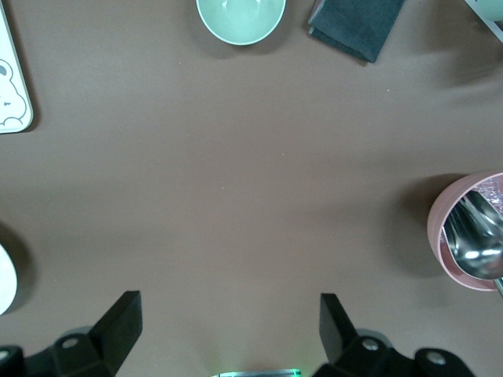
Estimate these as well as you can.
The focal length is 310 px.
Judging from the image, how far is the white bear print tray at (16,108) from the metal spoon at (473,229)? 30.0 inches
